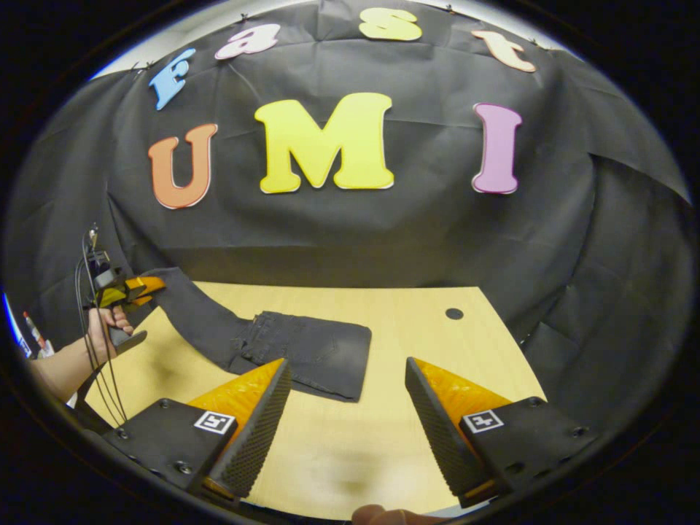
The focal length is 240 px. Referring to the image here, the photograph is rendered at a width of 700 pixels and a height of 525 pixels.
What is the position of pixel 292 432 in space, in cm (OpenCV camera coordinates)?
(-10.4, 34.5, 30.8)

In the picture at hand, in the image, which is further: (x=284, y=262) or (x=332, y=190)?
(x=284, y=262)

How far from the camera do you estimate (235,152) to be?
0.56 m

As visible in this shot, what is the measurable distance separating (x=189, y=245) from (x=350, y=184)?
57.7 centimetres

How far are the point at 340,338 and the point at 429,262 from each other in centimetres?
37.2

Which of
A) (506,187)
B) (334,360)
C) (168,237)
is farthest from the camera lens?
(168,237)

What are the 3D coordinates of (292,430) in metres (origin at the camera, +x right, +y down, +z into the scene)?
(-0.103, 0.343, 0.311)

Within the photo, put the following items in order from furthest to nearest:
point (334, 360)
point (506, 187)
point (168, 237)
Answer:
point (168, 237), point (506, 187), point (334, 360)

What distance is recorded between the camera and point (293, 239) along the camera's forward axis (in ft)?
2.20

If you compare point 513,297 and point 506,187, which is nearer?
point 506,187

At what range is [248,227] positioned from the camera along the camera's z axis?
665 mm

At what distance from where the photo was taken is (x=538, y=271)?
0.64m

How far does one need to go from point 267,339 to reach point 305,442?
0.28 metres

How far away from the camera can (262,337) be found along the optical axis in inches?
19.79

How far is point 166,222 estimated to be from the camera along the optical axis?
0.62 metres

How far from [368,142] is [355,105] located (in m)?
0.13

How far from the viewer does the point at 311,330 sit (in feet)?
1.72

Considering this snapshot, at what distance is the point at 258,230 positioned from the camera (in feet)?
2.19

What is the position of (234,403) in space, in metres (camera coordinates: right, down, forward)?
(-0.056, 0.076, 0.083)

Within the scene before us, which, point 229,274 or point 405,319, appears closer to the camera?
point 405,319

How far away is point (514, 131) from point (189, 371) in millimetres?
1122

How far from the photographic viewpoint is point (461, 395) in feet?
0.30

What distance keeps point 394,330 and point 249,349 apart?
36.1 centimetres
